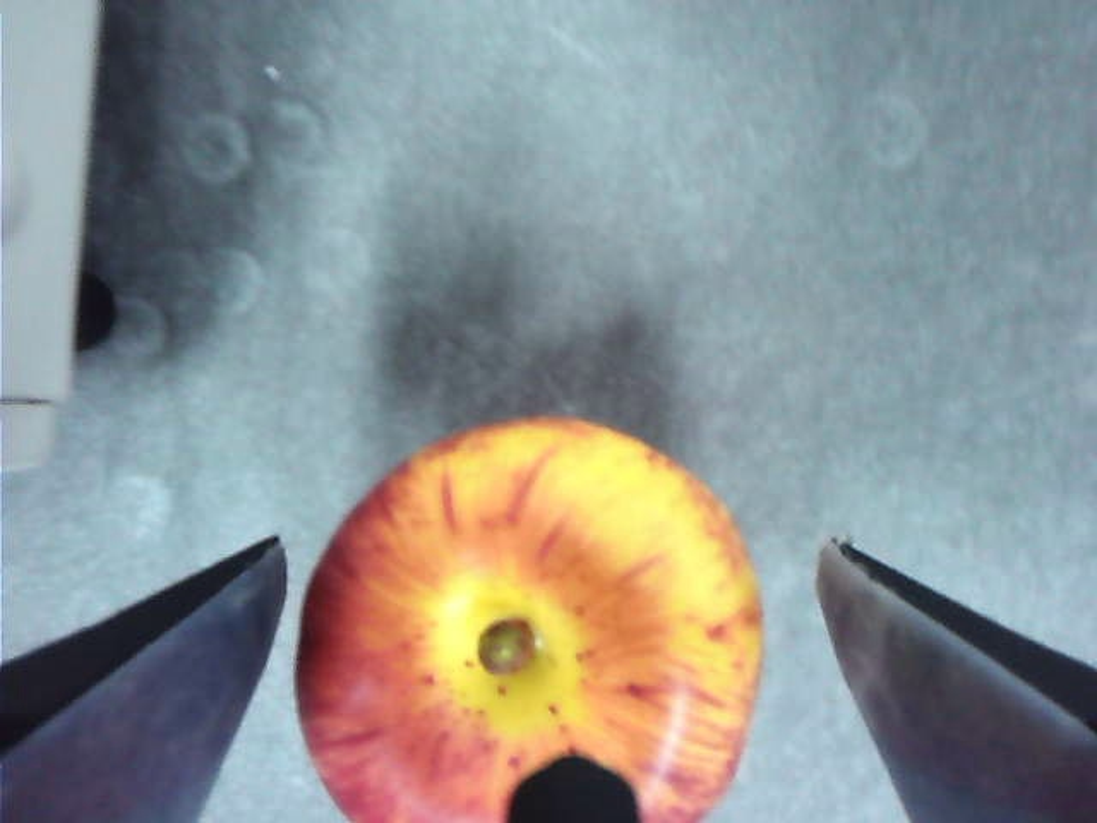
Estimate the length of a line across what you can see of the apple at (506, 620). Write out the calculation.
Physical size ≈ 6.9 cm
Endpoints: (302, 620), (760, 620)
Size in the image = 760 − 302 = 458 px
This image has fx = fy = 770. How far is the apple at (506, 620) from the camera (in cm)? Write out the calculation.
Depth = focal length × physical size / size in the image = 770 × 6.9 / 458 = 11.6 cm
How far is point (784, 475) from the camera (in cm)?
17.1
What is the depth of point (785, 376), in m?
0.17
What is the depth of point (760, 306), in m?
0.17
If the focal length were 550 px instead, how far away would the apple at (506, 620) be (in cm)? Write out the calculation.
Depth = focal length × physical size / size in the image = 550 × 6.9 / 458 = 8.3 cm
